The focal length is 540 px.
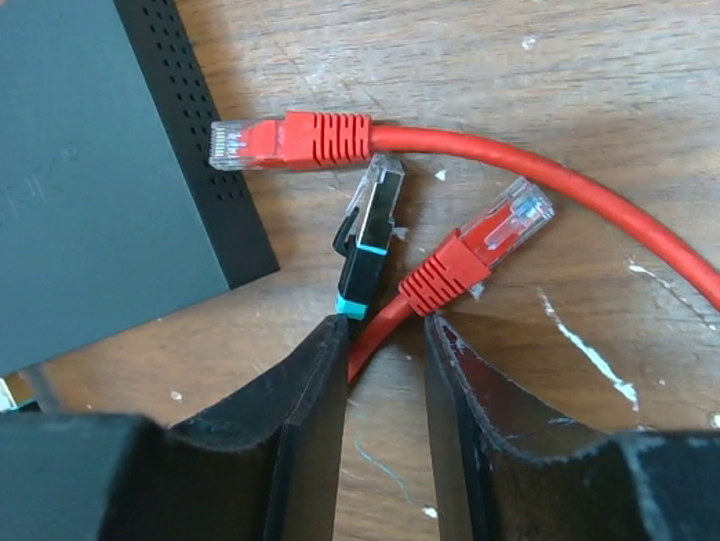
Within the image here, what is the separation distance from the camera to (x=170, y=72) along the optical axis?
0.153 m

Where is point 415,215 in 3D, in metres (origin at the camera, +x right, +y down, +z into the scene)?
(0.015, -0.015, 0.146)

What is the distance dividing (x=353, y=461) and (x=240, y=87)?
11.9 cm

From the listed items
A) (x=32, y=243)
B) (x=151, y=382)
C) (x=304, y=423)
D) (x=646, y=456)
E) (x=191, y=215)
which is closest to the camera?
(x=646, y=456)

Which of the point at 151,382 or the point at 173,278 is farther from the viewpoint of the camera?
the point at 151,382

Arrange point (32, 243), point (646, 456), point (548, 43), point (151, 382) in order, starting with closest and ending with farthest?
point (646, 456) < point (548, 43) < point (32, 243) < point (151, 382)

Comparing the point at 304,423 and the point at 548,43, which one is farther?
the point at 548,43

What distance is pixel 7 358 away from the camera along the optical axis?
0.633ft

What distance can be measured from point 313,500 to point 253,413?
1.9 cm

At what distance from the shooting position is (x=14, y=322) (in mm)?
187

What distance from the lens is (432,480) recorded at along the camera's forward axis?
6.39 inches

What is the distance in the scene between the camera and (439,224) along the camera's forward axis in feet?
0.474

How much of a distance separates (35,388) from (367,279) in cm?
16.4

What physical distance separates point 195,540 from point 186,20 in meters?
0.156

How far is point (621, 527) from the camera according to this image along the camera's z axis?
0.032 m

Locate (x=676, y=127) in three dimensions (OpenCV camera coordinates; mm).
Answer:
(71, -32, 117)

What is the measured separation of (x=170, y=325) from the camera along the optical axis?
192 millimetres

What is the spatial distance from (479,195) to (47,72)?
12.6 cm

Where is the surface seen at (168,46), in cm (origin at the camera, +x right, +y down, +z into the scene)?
(-5.4, -6.4, 15.5)

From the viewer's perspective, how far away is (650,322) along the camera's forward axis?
0.419 feet

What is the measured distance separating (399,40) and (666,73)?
64 mm

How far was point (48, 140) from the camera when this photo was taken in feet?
0.531
